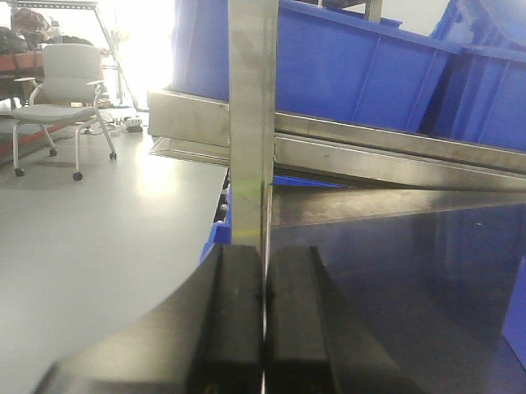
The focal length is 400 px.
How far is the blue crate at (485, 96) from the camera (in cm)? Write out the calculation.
True span ≈ 14.8 cm
Endpoints: (479, 142), (493, 48)
Span in pixels = √((493 - 479)² + (142 - 48)²) = 95 px
Depth = focal length · true span / span in pixels = 400 · 14.8 / 95 = 62.3 cm
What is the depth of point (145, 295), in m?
1.586
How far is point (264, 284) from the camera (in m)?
0.101
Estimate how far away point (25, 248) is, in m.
1.916
